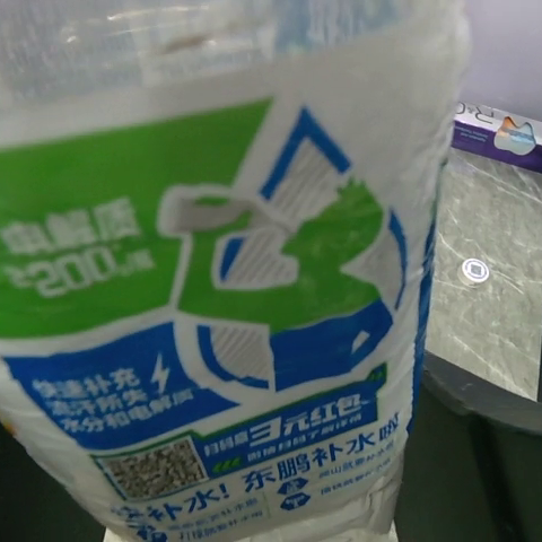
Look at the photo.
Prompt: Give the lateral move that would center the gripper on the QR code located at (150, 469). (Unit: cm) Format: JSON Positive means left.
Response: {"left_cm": 1.2}

